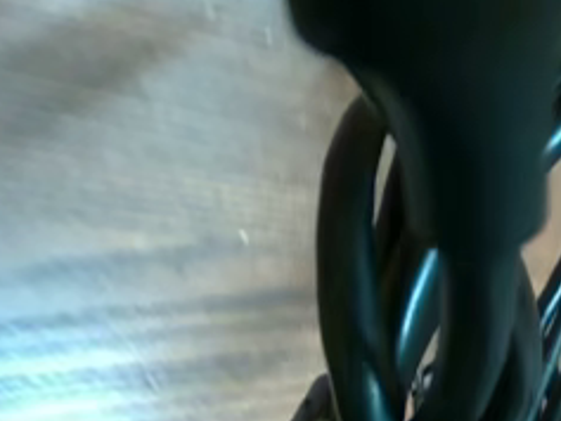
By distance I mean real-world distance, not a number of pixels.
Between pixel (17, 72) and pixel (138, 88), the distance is 3.2 cm.
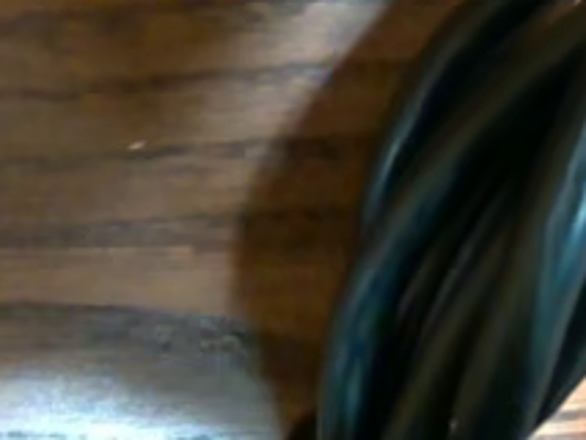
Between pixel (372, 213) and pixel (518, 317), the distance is 1.9 cm.
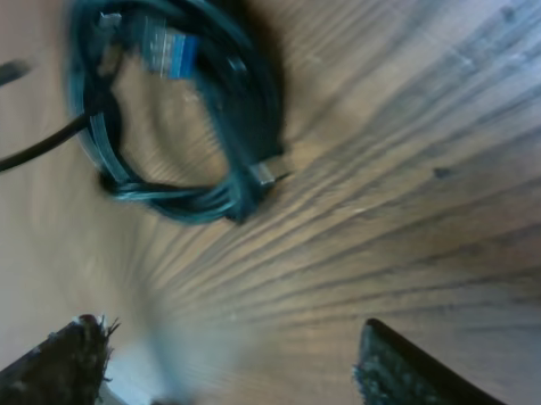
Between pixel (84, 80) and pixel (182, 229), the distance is 10.0 cm.
